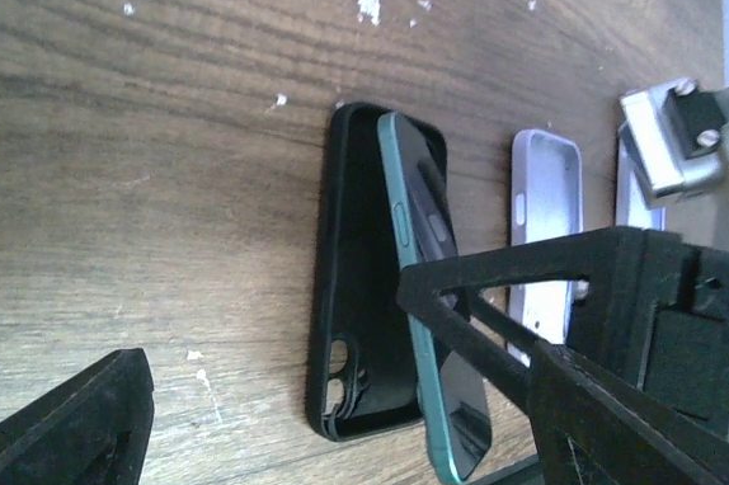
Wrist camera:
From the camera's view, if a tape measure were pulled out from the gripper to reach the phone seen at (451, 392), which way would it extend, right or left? Right.
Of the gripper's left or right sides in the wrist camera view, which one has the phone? Right.
